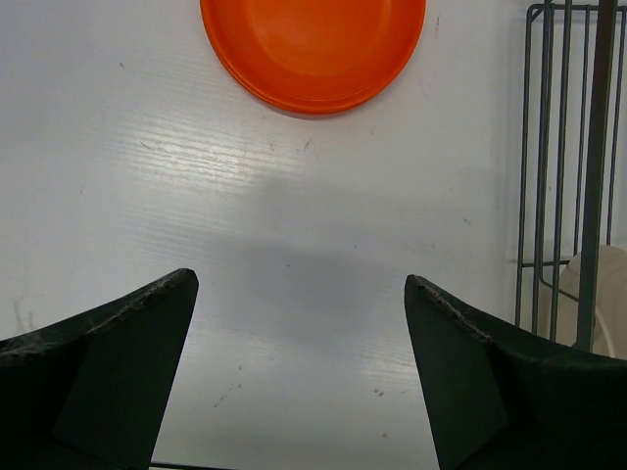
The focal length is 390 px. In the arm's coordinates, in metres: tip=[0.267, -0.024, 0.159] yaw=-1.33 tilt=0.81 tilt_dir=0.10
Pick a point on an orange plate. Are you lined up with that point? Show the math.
Orange plate: pixel (310, 56)
Spot straight below the gripper: (278, 244)
Error right in the picture ≈ 0.022 m
Error up in the picture ≈ 0.137 m
Picture right, in the arm's axes = (cos(yaw), sin(yaw)) = (cos(-1.33), sin(-1.33)) = (0.238, -0.971)
Picture up, in the arm's axes = (-sin(yaw), cos(yaw)) = (0.971, 0.238)
Move = error right × picture right + error up × picture up = 0.022 × (0.238, -0.971) + 0.137 × (0.971, 0.238) = (0.138, 0.011) m
Target = tip + move = (0.267, -0.024) + (0.138, 0.011) = (0.405, -0.013) m
Length of the move = √(0.138² + 0.011²) = 0.138 m
Lined up (within 0.02 m)? 0.138 ≥ 0.02, so no
